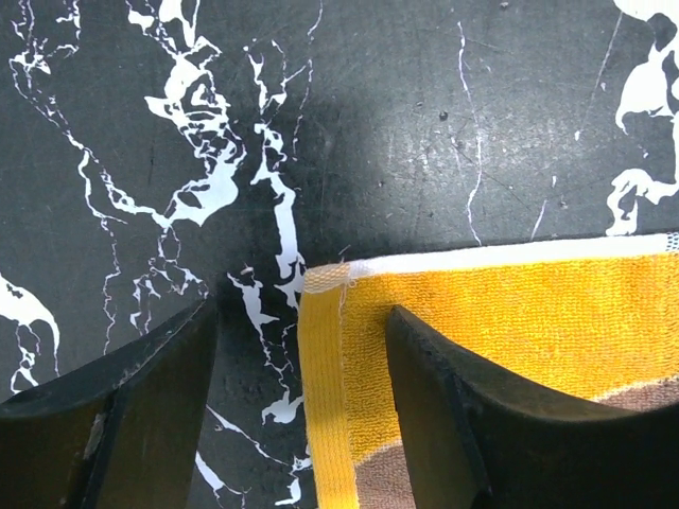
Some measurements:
> Not the pixel distance, the real one: how far is the surface at (420,63) from the surface at (588,386)? In centimeters, please. Leave out the unit.
11.7
> Distance from the surface at (73,343) to the surface at (80,59)? In centimeters, please. Leave out the unit.
9.5
> How far away from the viewer does the surface at (346,38) sit? In centimeters, please. Leave out the unit.
13.8
> Could you work out the distance between the surface at (346,38) and the surface at (318,81)? In centimeters, please. Leave out the unit.
1.5
> What distance is the surface at (318,81) from the camera at? In centimeters, please. Leave out the unit.
14.0
> I need to know: is the surface at (80,59) over 7 cm from the camera?
Yes.
> depth from camera for the surface at (522,408)
In centimeters, please. Leave out the unit.
7.0
> Depth reading at the surface at (588,386)? In centimeters, please. Leave out the unit.
15.6
